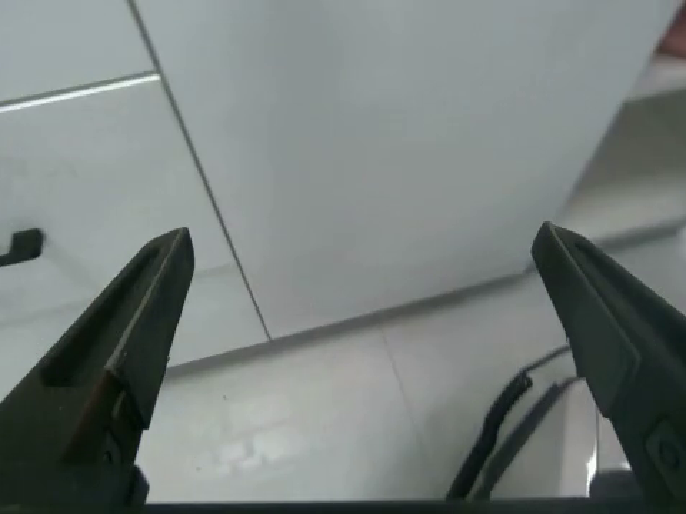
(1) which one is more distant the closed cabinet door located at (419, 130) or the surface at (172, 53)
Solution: closed cabinet door located at (419, 130)
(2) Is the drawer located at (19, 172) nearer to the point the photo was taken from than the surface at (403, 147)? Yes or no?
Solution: Yes.
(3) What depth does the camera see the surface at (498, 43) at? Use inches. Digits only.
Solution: 13.8
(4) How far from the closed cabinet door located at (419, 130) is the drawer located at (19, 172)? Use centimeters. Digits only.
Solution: 30.4
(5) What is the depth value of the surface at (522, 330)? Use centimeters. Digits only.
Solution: 77.4
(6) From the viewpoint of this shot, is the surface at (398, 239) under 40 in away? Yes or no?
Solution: Yes.
